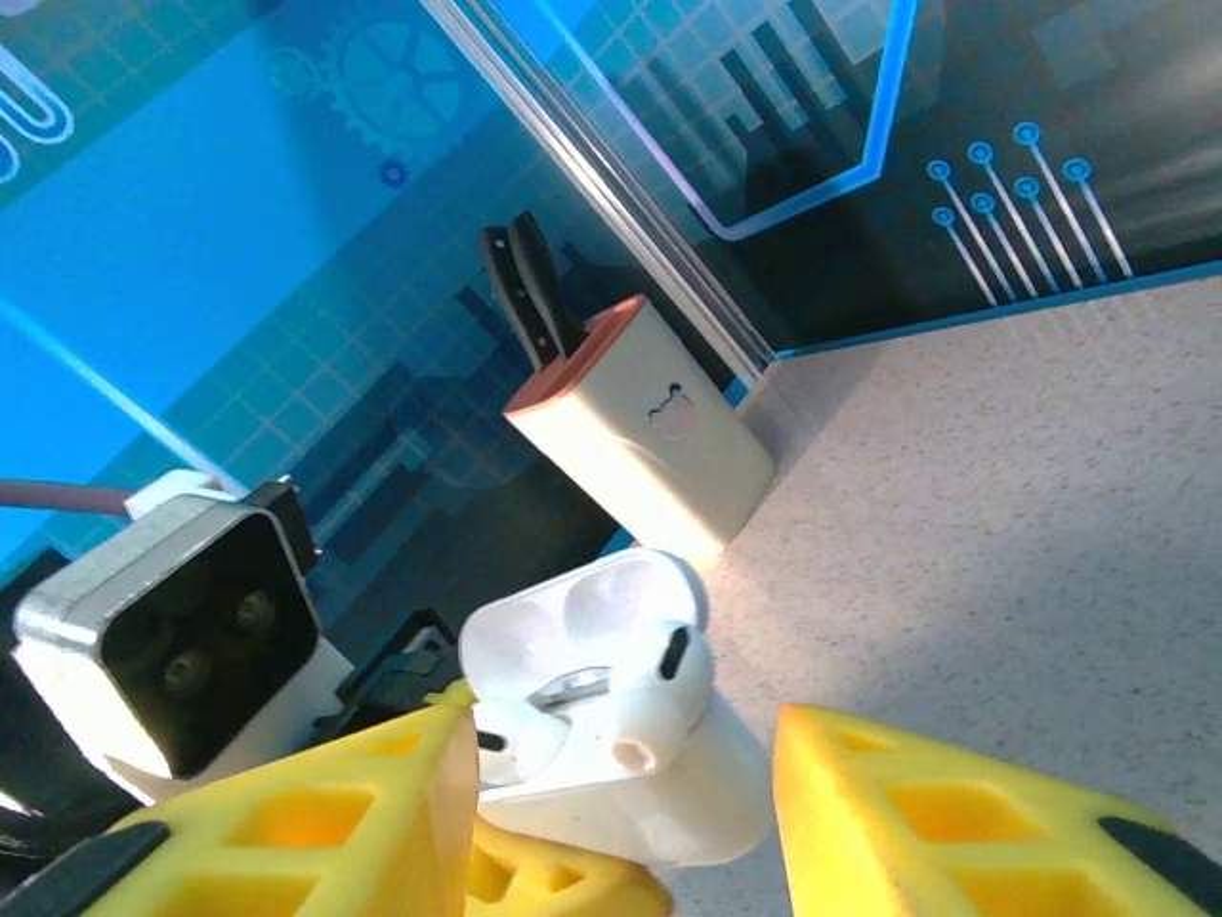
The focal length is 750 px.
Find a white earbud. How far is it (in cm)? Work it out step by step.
Pixel: (524, 736)
Opposite edges: (522, 702), (522, 782)
Size in the image = 782 - 702 = 80 px
True size ~ 1.4 cm
Distance from the camera = focal length * true size / size in the image = 750 * 1.4 / 80 = 13.1 cm
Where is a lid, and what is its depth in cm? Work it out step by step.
Pixel: (558, 629)
Opposite edges: (562, 576), (596, 665)
Size in the image = sqrt((596 - 562)**2 + (665 - 576)**2) = 95 px
True size ~ 1.8 cm
Distance from the camera = focal length * true size / size in the image = 750 * 1.8 / 95 = 14.2 cm
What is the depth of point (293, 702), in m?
0.174
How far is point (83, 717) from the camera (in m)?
0.138
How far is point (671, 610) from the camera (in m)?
0.126
